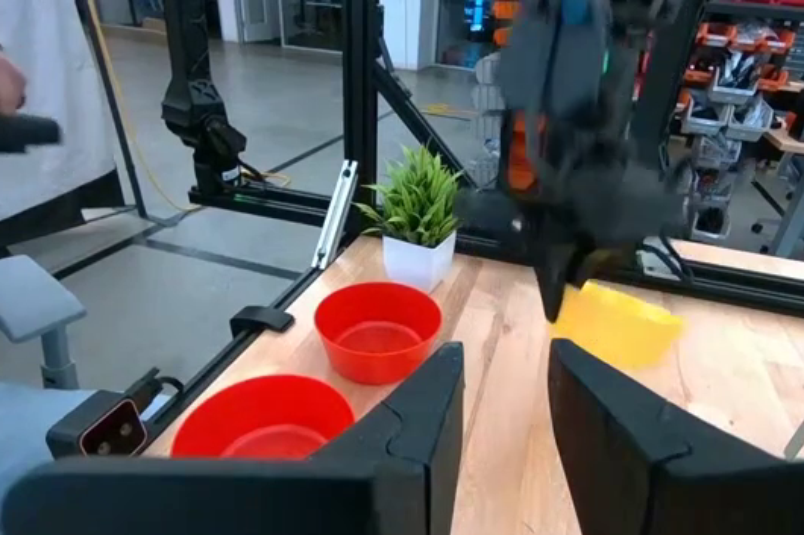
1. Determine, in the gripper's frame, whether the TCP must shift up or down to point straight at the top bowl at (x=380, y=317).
down
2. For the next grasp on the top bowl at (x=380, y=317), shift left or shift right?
left
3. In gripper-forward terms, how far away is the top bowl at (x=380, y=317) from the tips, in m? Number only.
0.375
